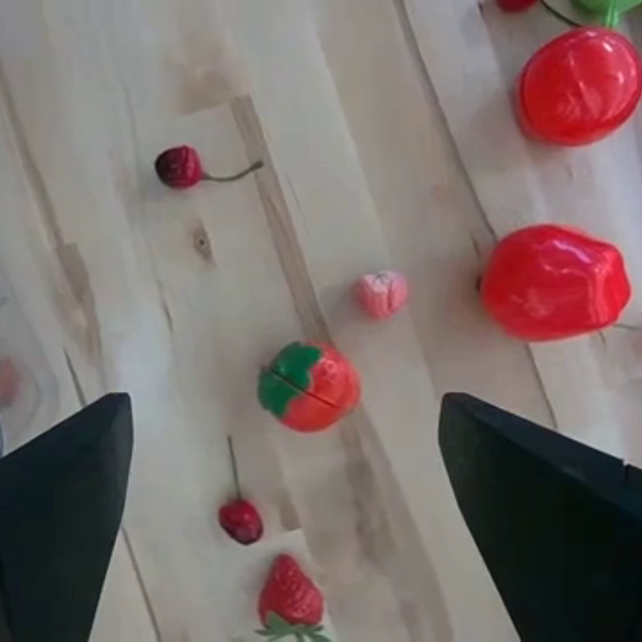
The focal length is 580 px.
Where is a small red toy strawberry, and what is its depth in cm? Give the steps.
Location: (291, 600)
Edges: (259, 596), (323, 599)
Span in the image = √((323 - 259)² + (599 - 596)²) = 64 px
True span ≈ 3.1 cm
Depth = focal length × true span / span in the image = 580 × 3.1 / 64 = 28.1 cm
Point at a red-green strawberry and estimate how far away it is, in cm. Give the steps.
Location: (311, 382)
Edges: (276, 356), (344, 417)
Span in the image = √((344 - 276)² + (417 - 356)²) = 91 px
True span ≈ 4.2 cm
Depth = focal length × true span / span in the image = 580 × 4.2 / 91 = 26.8 cm
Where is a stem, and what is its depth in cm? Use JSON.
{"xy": [220, 179], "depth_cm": 30.3}
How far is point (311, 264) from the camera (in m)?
0.304
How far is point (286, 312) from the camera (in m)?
0.302
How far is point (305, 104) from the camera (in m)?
0.306
